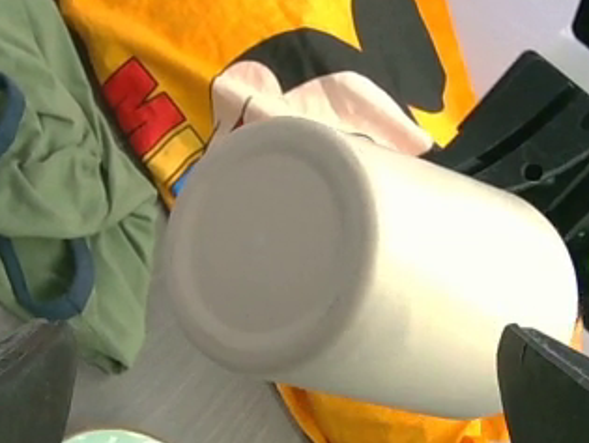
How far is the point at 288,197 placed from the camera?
6.62 inches

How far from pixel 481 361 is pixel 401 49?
2.048 ft

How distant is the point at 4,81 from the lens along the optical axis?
0.51m

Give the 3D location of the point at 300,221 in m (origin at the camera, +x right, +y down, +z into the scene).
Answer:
(0.001, 0.000, 0.166)

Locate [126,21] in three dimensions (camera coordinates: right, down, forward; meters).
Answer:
(-0.155, -0.183, 0.681)

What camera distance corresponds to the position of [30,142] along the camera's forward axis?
0.52 meters

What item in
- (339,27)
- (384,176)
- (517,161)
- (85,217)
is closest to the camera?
(384,176)

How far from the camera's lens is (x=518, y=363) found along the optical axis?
13.5 cm

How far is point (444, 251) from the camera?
0.18m

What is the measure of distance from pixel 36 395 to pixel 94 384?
1.389 feet

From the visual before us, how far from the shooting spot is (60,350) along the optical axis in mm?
138

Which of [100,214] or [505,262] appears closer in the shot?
[505,262]

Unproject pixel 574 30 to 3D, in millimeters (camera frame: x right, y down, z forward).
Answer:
(124, -84, 325)

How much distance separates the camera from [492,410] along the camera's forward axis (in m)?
0.20

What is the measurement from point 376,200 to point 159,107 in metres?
0.55

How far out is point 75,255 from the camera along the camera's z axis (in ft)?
1.77

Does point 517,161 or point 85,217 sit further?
point 85,217

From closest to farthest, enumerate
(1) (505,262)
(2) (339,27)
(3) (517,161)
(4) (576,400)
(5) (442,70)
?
(4) (576,400), (1) (505,262), (3) (517,161), (2) (339,27), (5) (442,70)

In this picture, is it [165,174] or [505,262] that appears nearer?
[505,262]

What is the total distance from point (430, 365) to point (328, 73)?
550mm

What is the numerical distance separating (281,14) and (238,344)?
22.37 inches

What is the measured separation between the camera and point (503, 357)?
0.476 feet

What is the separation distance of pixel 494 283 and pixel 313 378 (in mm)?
55
